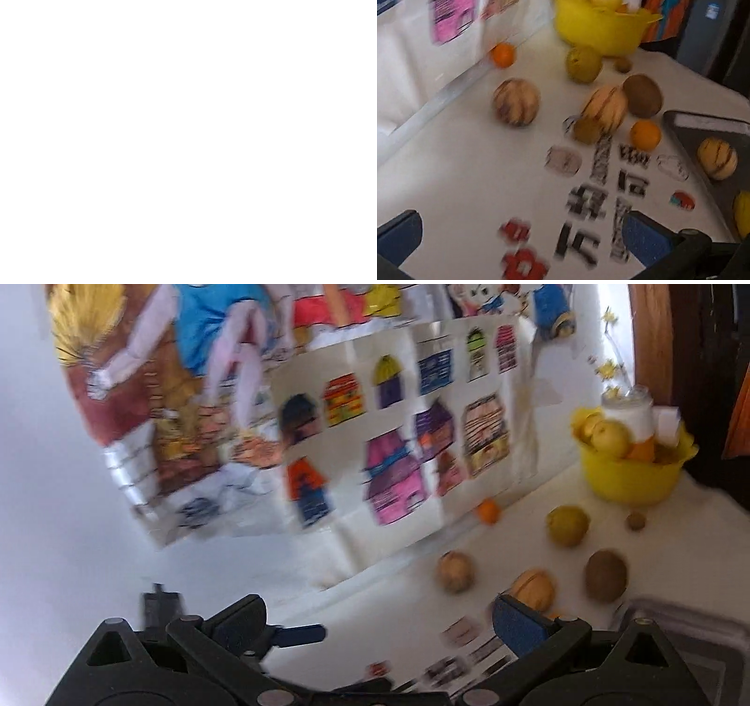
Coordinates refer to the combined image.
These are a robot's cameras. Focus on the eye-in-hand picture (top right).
Query: How far should the jaws open to grab the yellow-green apple at [583, 64]?
Result: 51 millimetres.
Query: Estimate how far from the lens the kiwi at [643, 95] is.
Result: 375 millimetres.
Query: How wide do my fingers need to spread to hold the round striped melon at [516, 102]?
Result: 46 millimetres.
Query: In terms of depth, which comes first from the camera: the yellow bowl at [598, 27] or the white tablecloth at [476, 182]?
Result: The white tablecloth.
